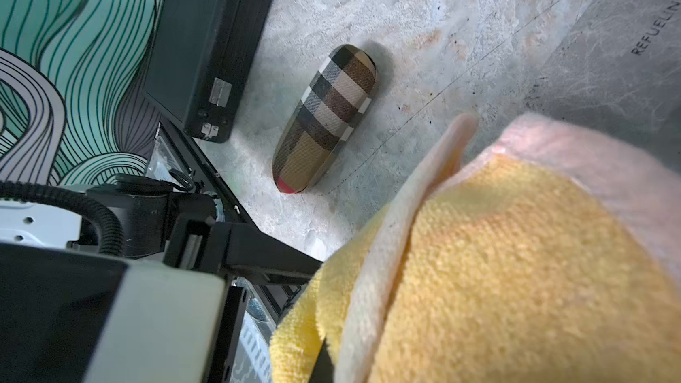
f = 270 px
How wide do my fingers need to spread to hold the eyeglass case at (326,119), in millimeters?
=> 63 mm
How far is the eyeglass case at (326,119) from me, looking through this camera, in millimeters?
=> 269 mm
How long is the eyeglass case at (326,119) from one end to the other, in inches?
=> 6.2 in
